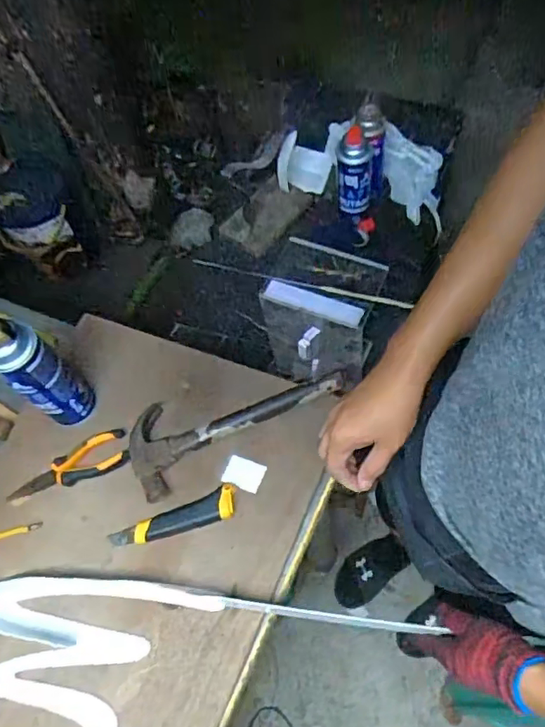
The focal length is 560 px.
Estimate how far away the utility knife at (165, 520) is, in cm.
70.0
